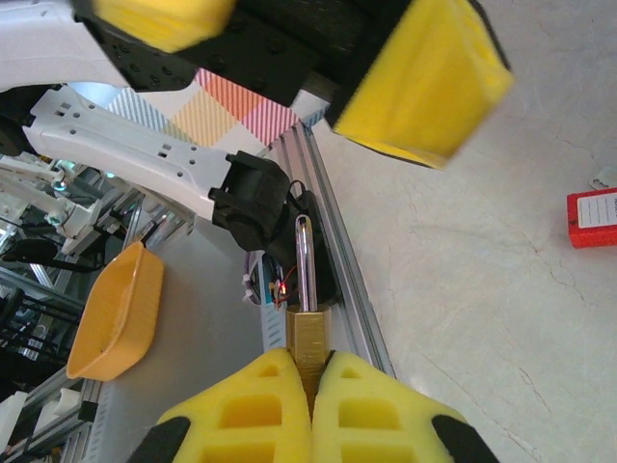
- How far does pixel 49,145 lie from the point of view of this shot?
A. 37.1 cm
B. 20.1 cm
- A
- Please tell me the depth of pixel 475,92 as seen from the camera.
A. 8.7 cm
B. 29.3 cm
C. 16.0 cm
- A
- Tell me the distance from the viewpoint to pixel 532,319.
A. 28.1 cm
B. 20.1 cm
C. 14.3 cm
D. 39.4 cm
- A
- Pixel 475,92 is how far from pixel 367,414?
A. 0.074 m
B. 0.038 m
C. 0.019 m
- A
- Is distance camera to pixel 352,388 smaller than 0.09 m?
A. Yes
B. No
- A
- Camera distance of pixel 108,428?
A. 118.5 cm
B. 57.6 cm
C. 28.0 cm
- B
